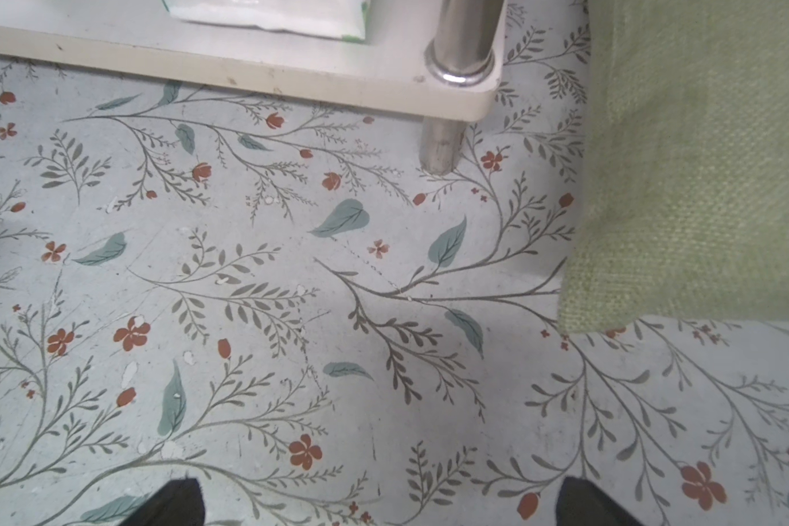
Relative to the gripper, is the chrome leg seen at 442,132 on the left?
No.

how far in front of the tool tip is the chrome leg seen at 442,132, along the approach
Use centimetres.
Looks like 15.3 cm.

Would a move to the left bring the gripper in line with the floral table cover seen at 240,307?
Yes.

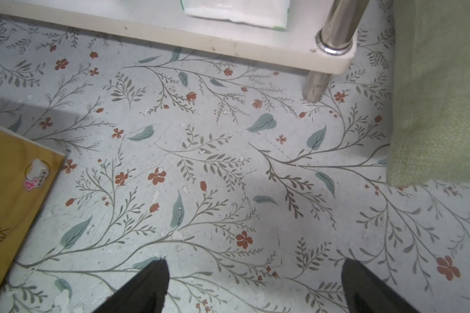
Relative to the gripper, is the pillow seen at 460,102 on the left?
No.

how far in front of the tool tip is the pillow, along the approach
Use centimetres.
Looks like 5.6 cm.

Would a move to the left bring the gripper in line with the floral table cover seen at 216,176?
Yes.

